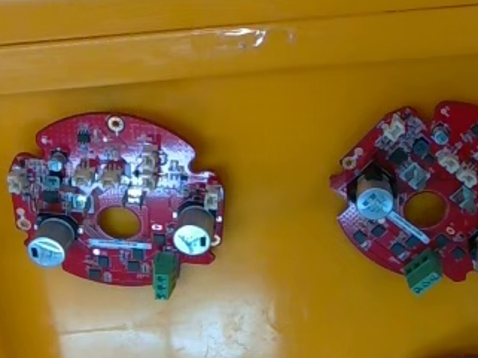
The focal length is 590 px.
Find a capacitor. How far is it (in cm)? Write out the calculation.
Position in the image: (52, 240)
Opposite edges: (39, 265), (63, 217)
Size in the image = sqrt((63 - 39)**2 + (265 - 217)**2) = 54 px
True size ~ 2.2 cm
Distance from the camera = focal length * true size / size in the image = 590 * 2.2 / 54 = 24.0 cm
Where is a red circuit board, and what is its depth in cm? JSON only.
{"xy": [477, 155], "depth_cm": 25.0}
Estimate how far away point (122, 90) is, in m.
0.245
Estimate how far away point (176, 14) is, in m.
0.174
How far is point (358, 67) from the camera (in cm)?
24.7
